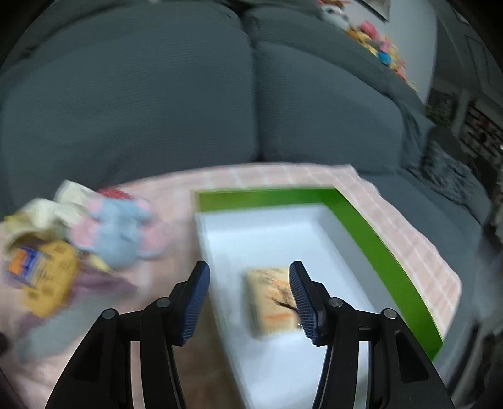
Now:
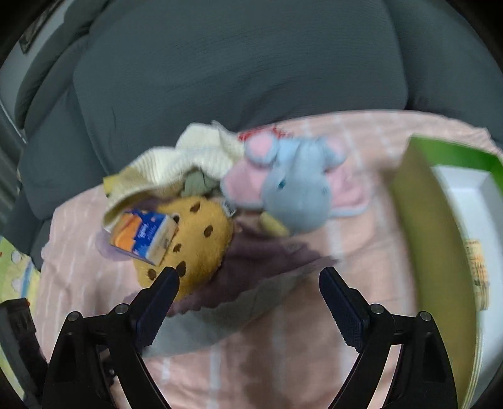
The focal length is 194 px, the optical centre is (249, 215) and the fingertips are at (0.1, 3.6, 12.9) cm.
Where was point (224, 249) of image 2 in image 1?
[73, 279]
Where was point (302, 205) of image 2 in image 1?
[114, 250]
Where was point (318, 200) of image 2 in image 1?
[125, 247]
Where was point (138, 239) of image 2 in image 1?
[25, 267]
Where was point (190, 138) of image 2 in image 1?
[63, 193]
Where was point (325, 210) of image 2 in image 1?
[132, 254]
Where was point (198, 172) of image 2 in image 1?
[60, 224]
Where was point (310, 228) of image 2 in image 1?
[123, 267]
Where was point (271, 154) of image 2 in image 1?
[99, 213]
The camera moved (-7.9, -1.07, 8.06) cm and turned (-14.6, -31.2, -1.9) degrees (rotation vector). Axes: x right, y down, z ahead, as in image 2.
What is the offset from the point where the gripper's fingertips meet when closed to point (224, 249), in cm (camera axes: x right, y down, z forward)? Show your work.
In image 1: (73, 279)
Lens distortion: too large to triangulate
Estimated depth: about 16.9 cm
Right of the camera = (x - centre x) * depth / focal length = (224 - 249) * 16.9 / 194 = -2.2 cm
Down from the camera = (y - centre y) * depth / focal length = (249 - 215) * 16.9 / 194 = 3.0 cm
Offset = (right, down, depth) - fingertips = (-2.2, 3.0, 16.9) - (0.1, 3.6, 12.9) = (-2.3, -0.6, 4.0) cm
Between the fingers? no
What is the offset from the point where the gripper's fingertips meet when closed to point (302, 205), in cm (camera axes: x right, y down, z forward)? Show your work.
In image 1: (114, 250)
Lens distortion: too large to triangulate
Estimated depth: about 13.8 cm
Right of the camera = (x - centre x) * depth / focal length = (302 - 249) * 13.8 / 194 = 3.8 cm
Down from the camera = (y - centre y) * depth / focal length = (205 - 215) * 13.8 / 194 = -0.7 cm
Offset = (right, down, depth) - fingertips = (3.8, -0.7, 13.8) - (0.1, 3.6, 12.9) = (3.7, -4.3, 0.9) cm
Between the fingers? no
